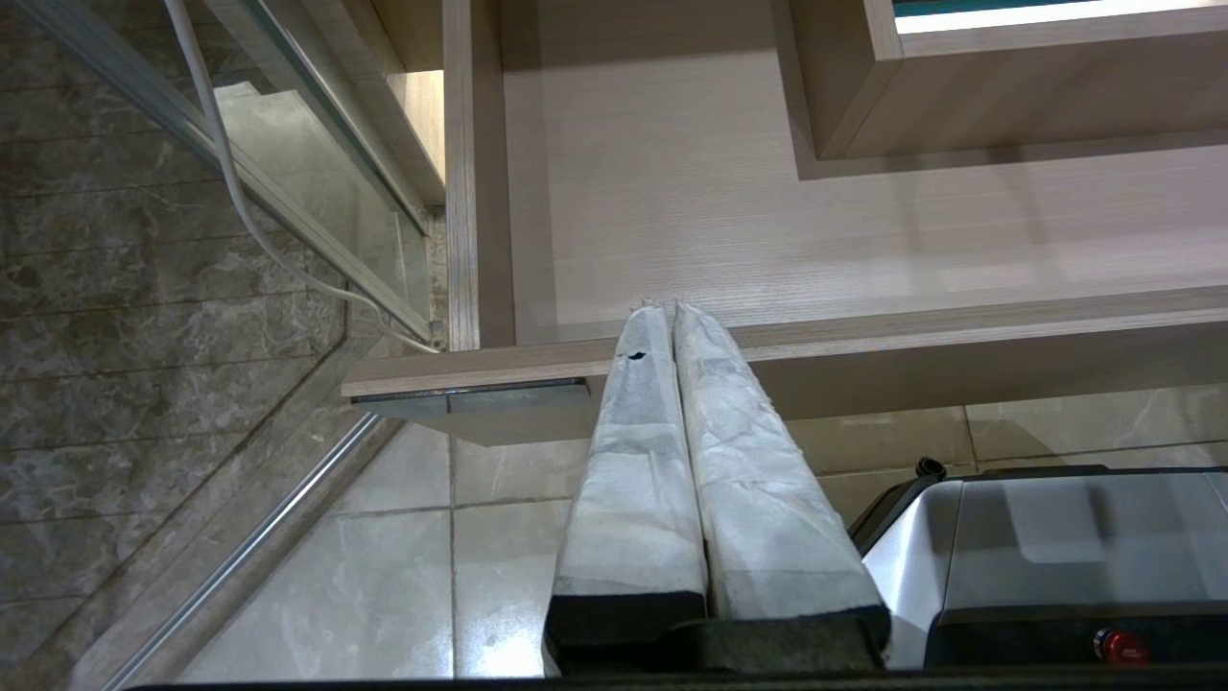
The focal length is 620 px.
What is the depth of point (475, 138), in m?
0.384
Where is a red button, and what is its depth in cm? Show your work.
Location: (1119, 646)
Edges: (1096, 646), (1145, 646)
Size in the image = 1145 − 1096 = 49 px
Real size ≈ 3.2 cm
Depth = focal length × real size ÷ size in the image = 620 × 3.2 ÷ 49 = 40.5 cm
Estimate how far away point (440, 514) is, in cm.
69.7
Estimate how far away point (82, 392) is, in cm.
72.1
